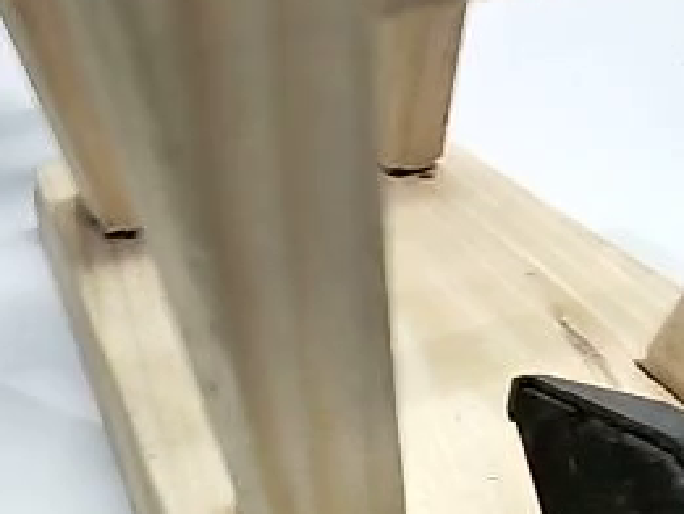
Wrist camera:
**Question:** Looking at this photo, what's the depth of the point at <483, 297>? Round it.
**Answer:** Depth: 21 cm.

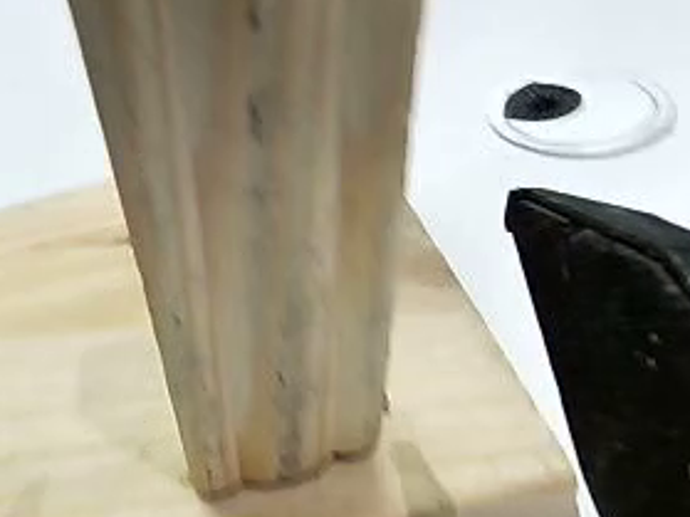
**Question:** Looking at this photo, what's the depth of the point at <654, 268>? Round it.
**Answer:** Depth: 8 cm.

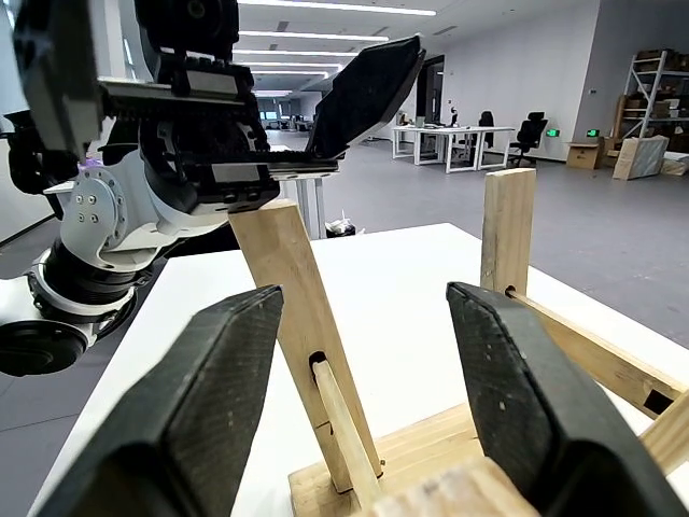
**Question:** Looking at this photo, what's the depth of the point at <39, 322>? Round it.
**Answer:** Depth: 24 cm.

